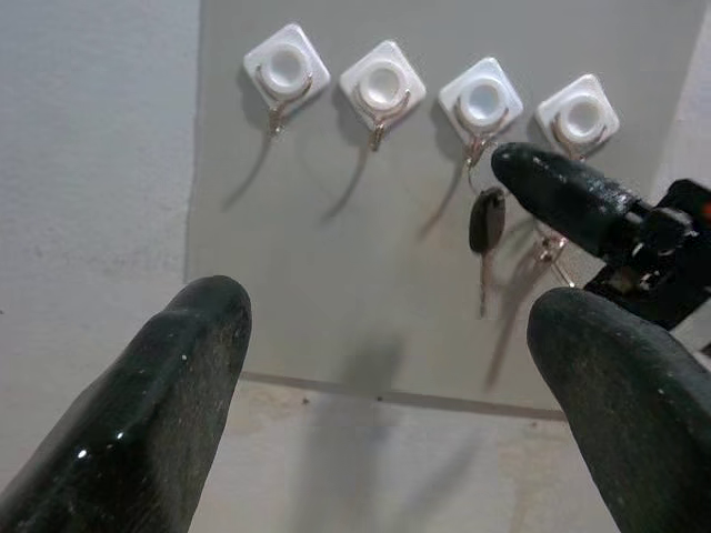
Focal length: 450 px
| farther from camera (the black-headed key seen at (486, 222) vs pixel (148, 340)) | black-headed key seen at (486, 222) |
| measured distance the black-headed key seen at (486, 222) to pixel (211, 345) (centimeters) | 18.6 |
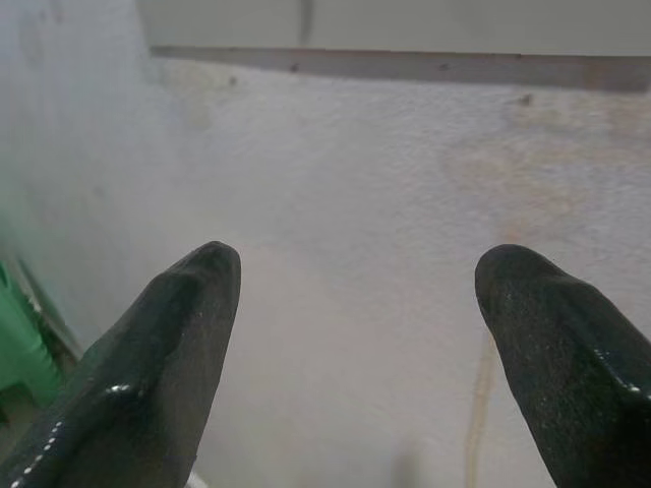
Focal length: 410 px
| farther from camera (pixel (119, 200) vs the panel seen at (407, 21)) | pixel (119, 200) |
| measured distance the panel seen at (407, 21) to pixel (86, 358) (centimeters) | 15.2 |
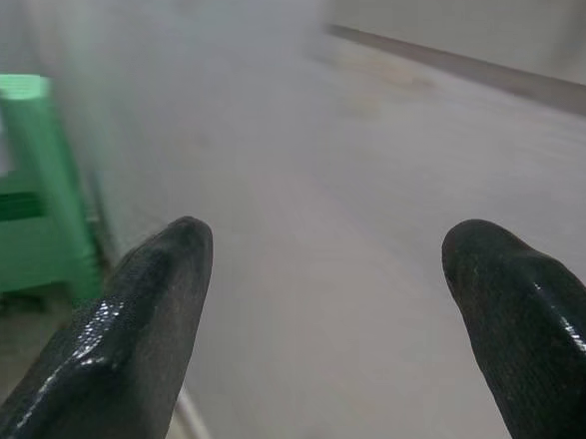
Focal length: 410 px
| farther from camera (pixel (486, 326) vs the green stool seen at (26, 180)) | green stool seen at (26, 180) |
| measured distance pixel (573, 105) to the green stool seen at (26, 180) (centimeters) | 103.8 |
